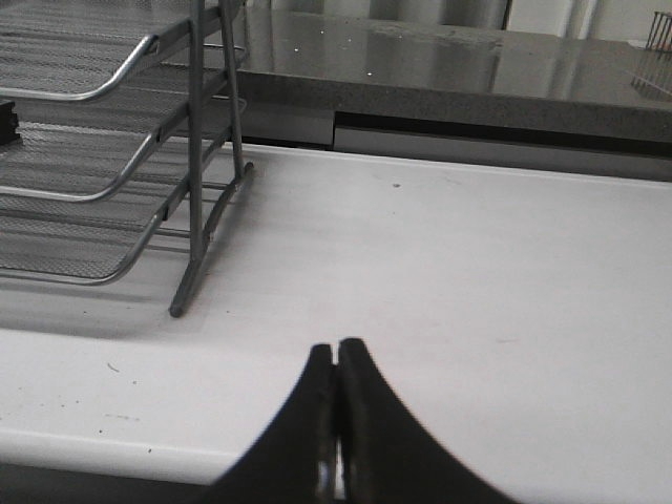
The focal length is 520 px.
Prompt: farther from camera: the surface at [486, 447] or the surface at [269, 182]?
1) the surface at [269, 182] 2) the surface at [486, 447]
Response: 1

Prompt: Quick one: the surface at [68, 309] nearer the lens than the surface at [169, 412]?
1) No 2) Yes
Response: 1

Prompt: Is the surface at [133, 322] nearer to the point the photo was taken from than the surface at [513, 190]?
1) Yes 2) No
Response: 1

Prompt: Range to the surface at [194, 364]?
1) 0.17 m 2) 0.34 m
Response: 2

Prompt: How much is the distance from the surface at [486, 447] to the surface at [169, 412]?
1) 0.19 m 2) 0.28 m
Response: 1

